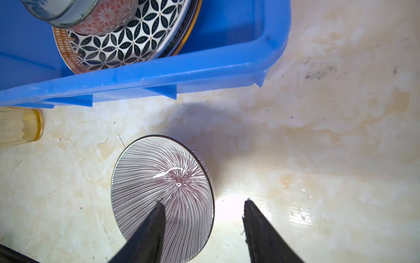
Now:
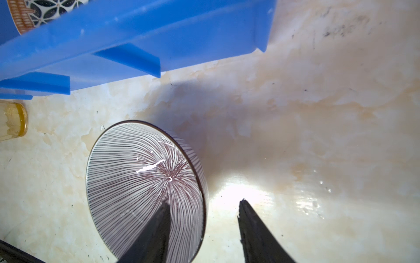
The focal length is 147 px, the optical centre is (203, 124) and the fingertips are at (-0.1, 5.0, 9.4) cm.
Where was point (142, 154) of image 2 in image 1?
[157, 162]
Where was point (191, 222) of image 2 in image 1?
[198, 222]
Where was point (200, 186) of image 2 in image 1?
[211, 190]
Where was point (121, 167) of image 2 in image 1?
[139, 172]
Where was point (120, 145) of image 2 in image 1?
[141, 154]
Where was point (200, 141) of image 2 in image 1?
[206, 152]
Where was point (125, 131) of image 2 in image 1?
[148, 143]
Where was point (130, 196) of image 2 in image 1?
[144, 198]
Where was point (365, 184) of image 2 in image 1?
[337, 193]
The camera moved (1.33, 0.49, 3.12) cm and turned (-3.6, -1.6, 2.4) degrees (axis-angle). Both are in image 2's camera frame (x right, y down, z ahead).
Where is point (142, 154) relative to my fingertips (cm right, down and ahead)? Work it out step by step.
Match in image 1: (157, 162)
Lens distortion: small
Corrected for the turn = (157, 162) rotated by (3.6, 1.6, -2.4) degrees = (163, 154)
Disparity in x = 163 − 142 = 21 px
Pixels from centre = 163 − 203 = -40 px
Depth = (focal length × move right − pixels from centre × move ahead) ÷ disparity = (147 × 1.33 − (-40) × 3.12) ÷ 21 = (195.51 − (-124.8)) ÷ 21 = 320.31 ÷ 21 = 15.3 cm
Right of the camera ≈ -6.4 cm
Down from the camera ≈ 2.8 cm
From the fingertips = (right, down, depth) − fingertips = (-6.4, 2.8, 15.3) − (-0.1, 5.0, 9.4) = (-6.3, -2.2, 5.9) cm
Would the fingertips close on that exact spot? no
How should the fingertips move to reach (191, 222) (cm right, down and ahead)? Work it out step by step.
Match in image 1: (198, 222)
Lens distortion: small, but non-square pixels can throw off triangulation
Depth by eye ≈ 12.7 cm
Right of the camera ≈ -1.0 cm
Down from the camera ≈ 7.9 cm
From the fingertips = (right, down, depth) − fingertips = (-1.0, 7.9, 12.7) − (-0.1, 5.0, 9.4) = (-0.9, 2.9, 3.3) cm
Would the fingertips close on that exact spot? no
